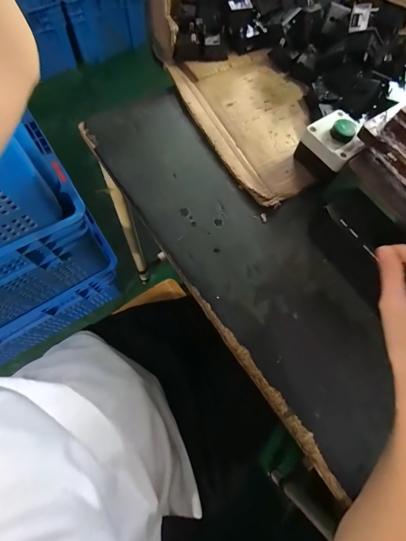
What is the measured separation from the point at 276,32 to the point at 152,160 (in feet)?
0.94

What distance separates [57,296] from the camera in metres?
0.74

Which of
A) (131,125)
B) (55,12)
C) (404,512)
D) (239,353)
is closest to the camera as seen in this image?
(404,512)

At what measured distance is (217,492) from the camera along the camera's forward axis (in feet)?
1.50

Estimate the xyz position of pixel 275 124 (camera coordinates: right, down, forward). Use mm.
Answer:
(108, -218, 414)

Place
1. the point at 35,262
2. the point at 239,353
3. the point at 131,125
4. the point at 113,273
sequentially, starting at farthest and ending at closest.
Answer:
the point at 113,273
the point at 35,262
the point at 131,125
the point at 239,353

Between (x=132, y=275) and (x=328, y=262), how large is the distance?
79.7 centimetres

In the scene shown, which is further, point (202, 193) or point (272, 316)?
point (202, 193)

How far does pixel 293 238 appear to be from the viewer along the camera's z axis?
365 millimetres

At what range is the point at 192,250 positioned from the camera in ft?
1.16

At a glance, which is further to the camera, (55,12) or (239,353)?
(55,12)

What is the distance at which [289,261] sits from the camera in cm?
35.5

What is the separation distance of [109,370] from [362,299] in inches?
12.89

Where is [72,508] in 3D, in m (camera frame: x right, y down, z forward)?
(-0.090, 0.162, 0.226)

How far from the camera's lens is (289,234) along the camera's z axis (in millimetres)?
367

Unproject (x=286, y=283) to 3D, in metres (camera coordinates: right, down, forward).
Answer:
(0.098, 0.012, 0.348)

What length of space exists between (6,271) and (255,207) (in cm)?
45.4

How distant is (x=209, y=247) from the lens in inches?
14.05

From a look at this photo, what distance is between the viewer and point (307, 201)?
1.247 feet

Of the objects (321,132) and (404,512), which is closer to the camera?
(404,512)

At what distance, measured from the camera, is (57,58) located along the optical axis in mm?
1147

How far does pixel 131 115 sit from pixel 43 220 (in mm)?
226

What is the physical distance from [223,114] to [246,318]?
291mm
